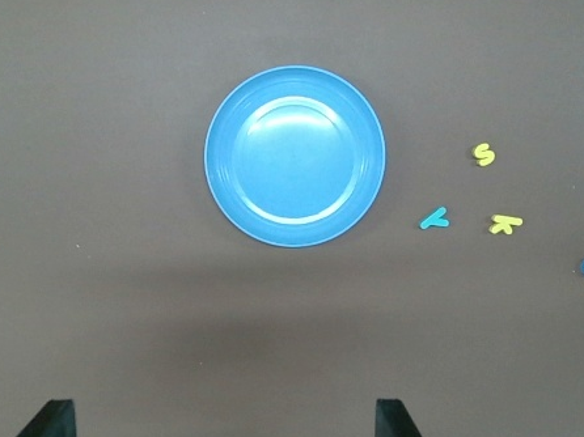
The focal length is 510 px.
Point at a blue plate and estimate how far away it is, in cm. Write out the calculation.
Pixel: (295, 140)
Edges: (204, 156), (384, 156)
Size in the image = 384 - 204 = 180 px
Real size ≈ 19.6 cm
Distance = focal length × real size / size in the image = 510 × 19.6 / 180 = 55.5 cm
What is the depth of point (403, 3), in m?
0.558
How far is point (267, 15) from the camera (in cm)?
56.0
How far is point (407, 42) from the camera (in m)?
0.563
